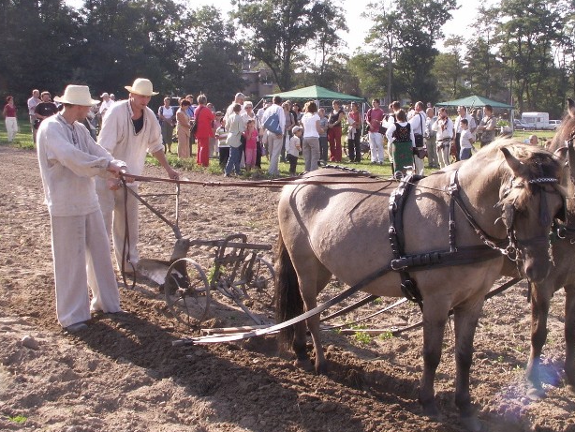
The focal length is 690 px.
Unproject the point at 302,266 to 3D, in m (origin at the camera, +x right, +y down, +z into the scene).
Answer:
(0.12, 0.41, 5.58)

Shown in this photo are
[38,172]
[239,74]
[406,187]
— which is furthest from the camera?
[239,74]

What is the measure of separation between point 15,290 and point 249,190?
25.2 feet

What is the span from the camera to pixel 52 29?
5130 cm

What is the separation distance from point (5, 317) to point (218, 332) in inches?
78.4

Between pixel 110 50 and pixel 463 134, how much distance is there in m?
39.8

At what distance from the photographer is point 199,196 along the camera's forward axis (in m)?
13.7

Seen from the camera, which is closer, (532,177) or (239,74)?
(532,177)

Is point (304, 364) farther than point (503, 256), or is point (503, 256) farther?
point (304, 364)

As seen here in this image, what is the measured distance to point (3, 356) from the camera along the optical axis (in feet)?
17.8

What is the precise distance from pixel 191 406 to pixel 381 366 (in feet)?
5.21

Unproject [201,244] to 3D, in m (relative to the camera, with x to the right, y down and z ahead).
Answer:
(-0.83, 0.27, 6.78)

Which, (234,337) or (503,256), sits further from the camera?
(234,337)

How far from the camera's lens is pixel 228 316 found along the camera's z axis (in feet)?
22.4

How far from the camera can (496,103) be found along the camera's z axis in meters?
43.2

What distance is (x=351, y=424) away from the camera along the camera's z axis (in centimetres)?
457

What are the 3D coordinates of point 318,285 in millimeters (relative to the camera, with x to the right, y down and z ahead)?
(261, 572, 5711)

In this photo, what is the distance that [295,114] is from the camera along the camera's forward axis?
21424 millimetres

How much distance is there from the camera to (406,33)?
67.5m

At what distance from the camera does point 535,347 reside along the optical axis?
5.11 metres

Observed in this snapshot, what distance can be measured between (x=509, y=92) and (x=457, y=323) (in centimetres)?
7435

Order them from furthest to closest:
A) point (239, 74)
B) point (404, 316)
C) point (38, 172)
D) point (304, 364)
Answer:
1. point (239, 74)
2. point (38, 172)
3. point (404, 316)
4. point (304, 364)

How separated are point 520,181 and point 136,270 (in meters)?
4.66
